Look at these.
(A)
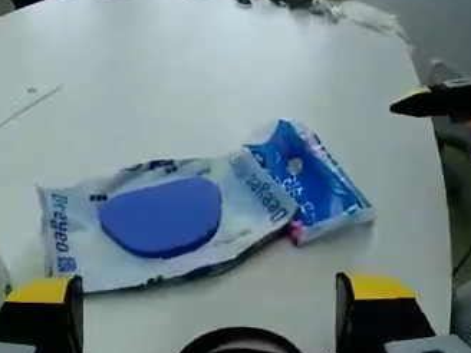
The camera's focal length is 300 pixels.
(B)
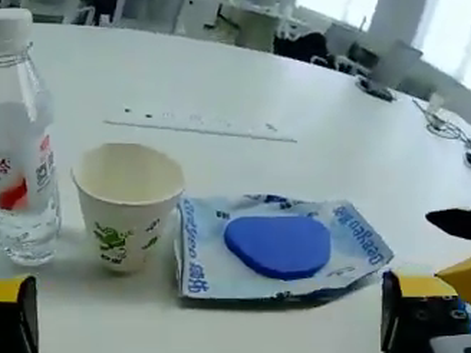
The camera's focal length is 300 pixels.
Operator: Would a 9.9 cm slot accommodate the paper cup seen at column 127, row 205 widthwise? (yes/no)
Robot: Yes
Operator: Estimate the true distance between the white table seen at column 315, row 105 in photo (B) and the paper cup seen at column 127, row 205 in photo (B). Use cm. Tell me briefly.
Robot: Around 58.4 cm, point to point.
